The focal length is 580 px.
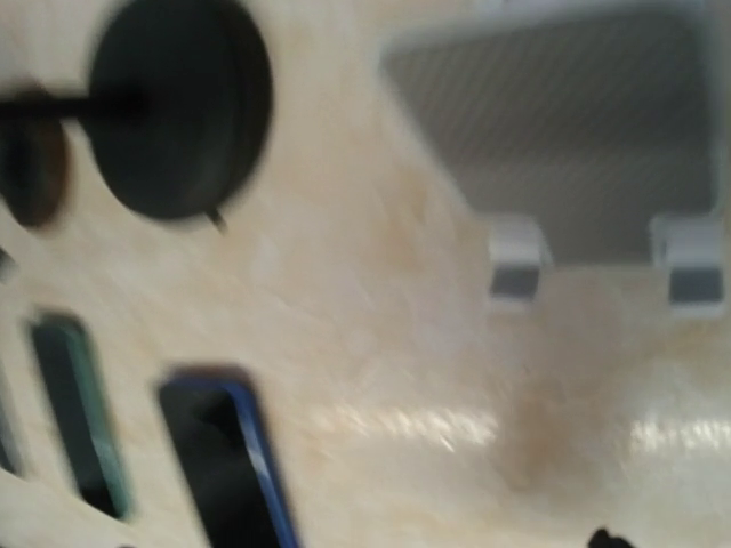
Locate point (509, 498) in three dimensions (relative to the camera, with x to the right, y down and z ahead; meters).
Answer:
(0.058, 0.086, 0.212)

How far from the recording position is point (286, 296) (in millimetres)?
244

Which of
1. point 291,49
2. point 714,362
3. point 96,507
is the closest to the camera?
point 714,362

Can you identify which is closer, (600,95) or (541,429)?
(600,95)

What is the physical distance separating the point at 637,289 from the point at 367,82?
114 mm

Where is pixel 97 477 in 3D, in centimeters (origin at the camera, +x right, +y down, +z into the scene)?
(-18.1, 14.0, 37.0)

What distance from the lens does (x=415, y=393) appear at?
0.222 meters

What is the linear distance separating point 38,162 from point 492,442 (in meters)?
0.283

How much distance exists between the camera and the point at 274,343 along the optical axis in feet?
0.836

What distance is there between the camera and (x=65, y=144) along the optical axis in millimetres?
303

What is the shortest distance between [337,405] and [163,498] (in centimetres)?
17.3

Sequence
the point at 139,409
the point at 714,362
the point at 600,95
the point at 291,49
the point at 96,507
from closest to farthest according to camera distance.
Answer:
the point at 600,95 → the point at 714,362 → the point at 291,49 → the point at 139,409 → the point at 96,507

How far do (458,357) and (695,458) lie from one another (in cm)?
8.9

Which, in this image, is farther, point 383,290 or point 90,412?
point 90,412

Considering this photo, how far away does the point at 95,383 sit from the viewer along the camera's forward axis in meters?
0.342

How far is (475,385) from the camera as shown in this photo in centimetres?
20.7

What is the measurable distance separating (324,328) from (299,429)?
5.6 cm

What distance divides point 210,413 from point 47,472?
0.860 ft

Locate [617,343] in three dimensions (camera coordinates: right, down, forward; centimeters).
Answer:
(8.2, 2.2, 17.6)

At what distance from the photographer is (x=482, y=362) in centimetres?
20.4

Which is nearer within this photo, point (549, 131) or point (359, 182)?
point (549, 131)

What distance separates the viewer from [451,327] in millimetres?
207

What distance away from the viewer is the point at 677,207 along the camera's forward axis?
12.4 cm
